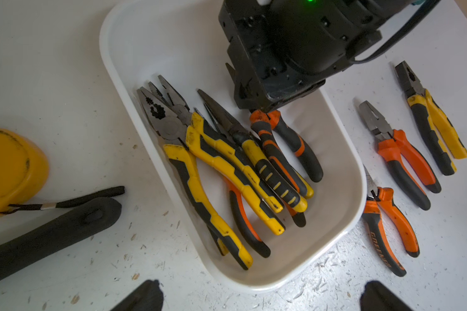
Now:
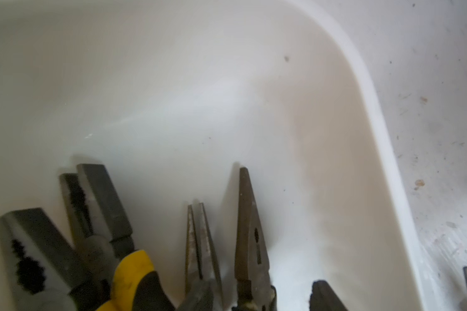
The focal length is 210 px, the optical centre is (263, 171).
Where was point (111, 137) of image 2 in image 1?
[160, 65]
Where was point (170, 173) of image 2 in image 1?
[192, 86]
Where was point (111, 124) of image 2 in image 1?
[160, 59]
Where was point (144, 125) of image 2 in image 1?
[178, 61]
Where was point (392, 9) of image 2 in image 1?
hidden
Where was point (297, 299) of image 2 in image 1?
hidden
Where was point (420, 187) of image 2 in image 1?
hidden
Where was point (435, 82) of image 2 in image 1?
hidden
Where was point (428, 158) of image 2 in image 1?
hidden
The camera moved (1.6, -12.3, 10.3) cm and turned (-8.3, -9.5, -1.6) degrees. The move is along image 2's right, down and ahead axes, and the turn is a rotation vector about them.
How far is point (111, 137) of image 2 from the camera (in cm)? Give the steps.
In image 1: (160, 65)
Lens distortion: small, but non-square pixels can throw off triangulation
Estimated depth ≈ 11.9 cm
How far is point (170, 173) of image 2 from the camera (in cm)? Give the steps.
In image 1: (192, 86)
Lens distortion: small, but non-square pixels can throw off triangulation
Estimated depth ≈ 12.2 cm
